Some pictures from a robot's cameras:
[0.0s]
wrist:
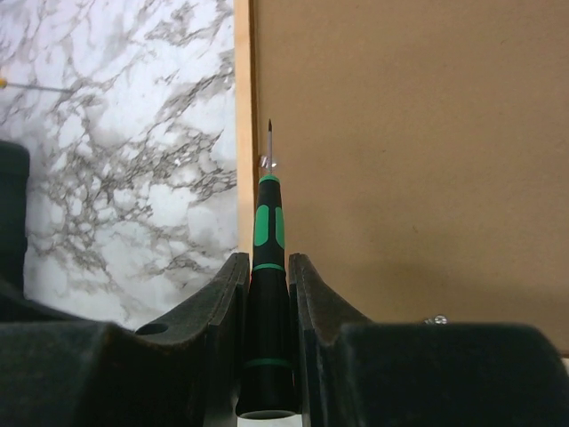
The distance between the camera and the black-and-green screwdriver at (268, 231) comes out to 0.14 m.
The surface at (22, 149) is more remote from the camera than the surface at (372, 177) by 0.25 m.
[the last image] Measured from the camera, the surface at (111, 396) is 0.03 m away.
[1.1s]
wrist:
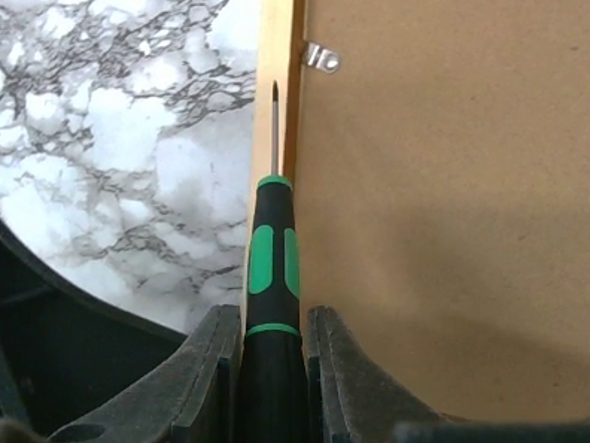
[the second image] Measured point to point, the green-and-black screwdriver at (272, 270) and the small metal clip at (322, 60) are 0.10 m apart.
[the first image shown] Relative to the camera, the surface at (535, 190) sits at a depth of 0.17 m.
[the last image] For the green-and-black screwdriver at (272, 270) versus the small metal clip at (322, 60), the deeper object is the small metal clip.
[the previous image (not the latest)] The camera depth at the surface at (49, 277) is 0.43 m.
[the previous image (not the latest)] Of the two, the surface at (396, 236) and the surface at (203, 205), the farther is the surface at (203, 205).
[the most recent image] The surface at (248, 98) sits 0.25 m from the camera.
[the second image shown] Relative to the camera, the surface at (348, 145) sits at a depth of 0.21 m.
